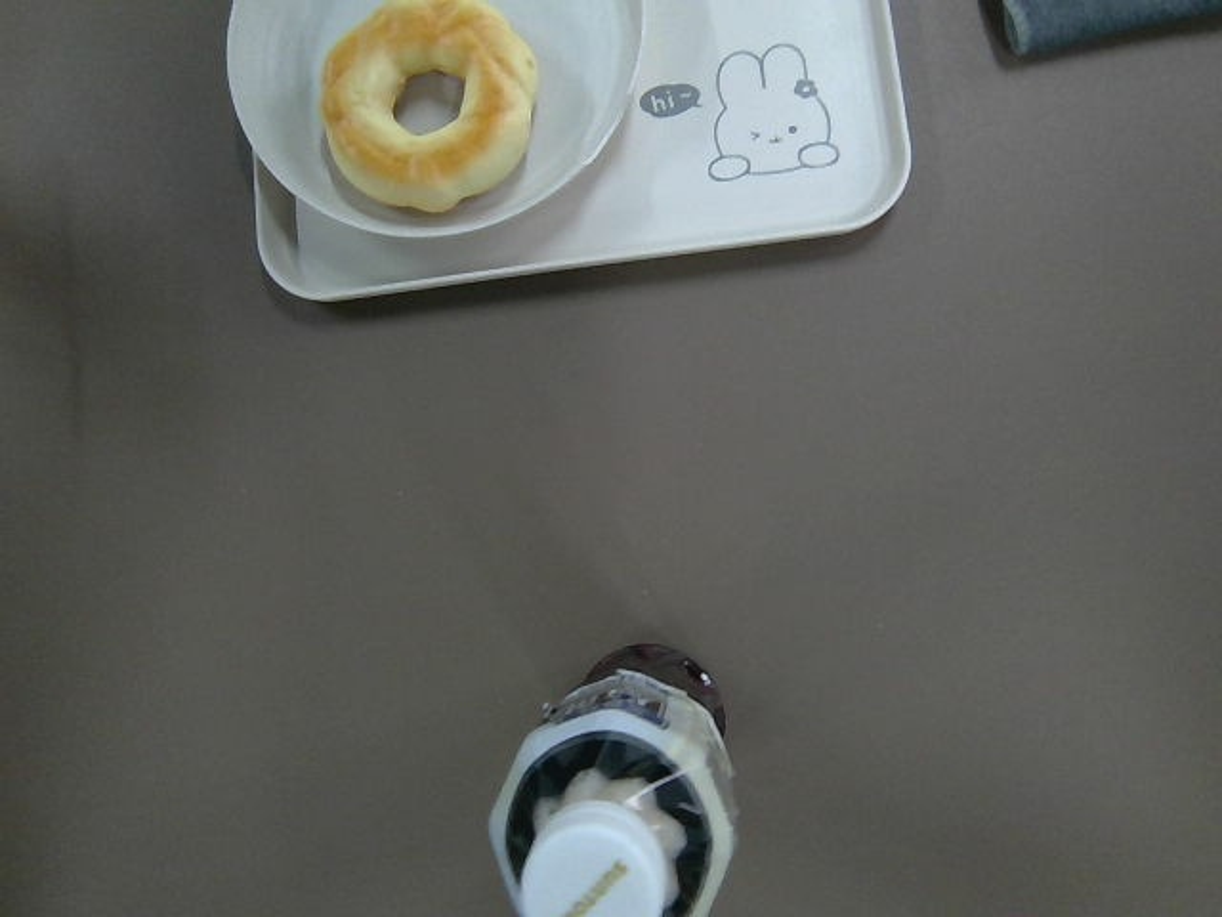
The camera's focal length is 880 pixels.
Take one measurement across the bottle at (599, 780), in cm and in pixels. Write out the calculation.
Physical size ≈ 6.1 cm
Endpoints: (506, 780), (730, 780)
Apparent size = 730 - 506 = 224 px
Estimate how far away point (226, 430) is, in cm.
42.9
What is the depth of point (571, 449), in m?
0.408
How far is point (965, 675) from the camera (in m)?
0.379
